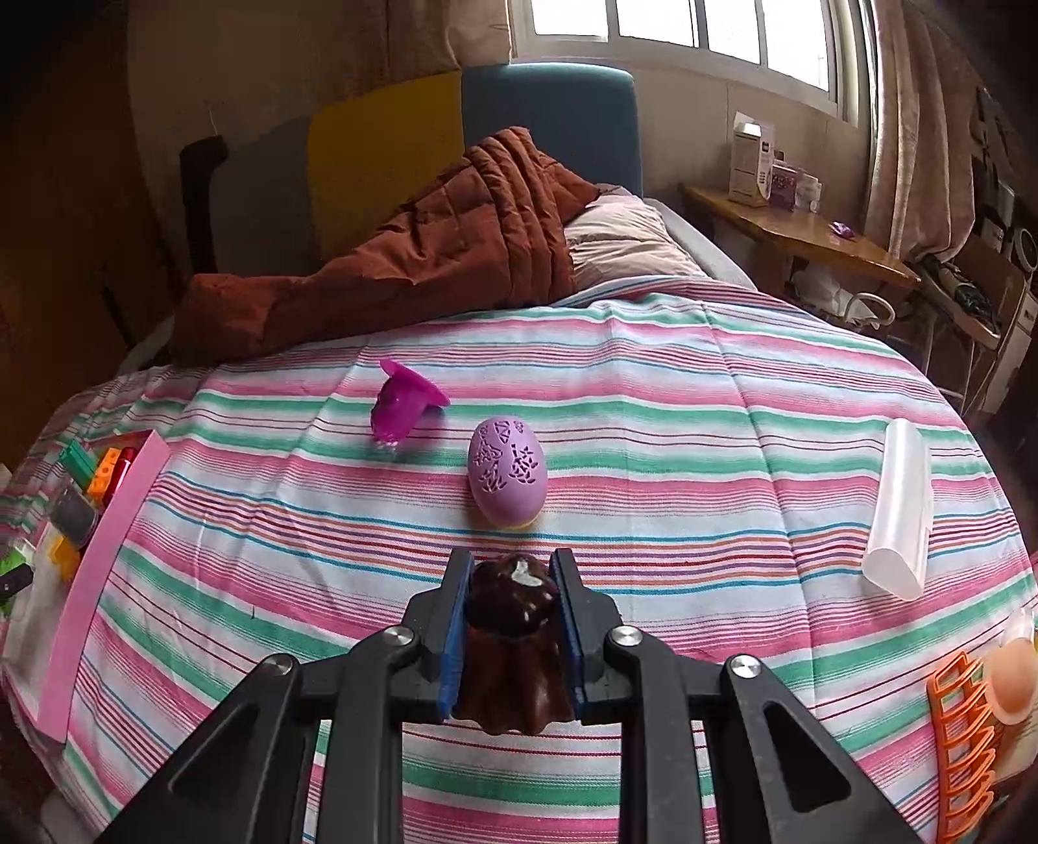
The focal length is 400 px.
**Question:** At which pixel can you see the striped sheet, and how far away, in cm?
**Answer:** (682,415), 26 cm

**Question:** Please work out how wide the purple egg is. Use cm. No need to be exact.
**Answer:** 4 cm

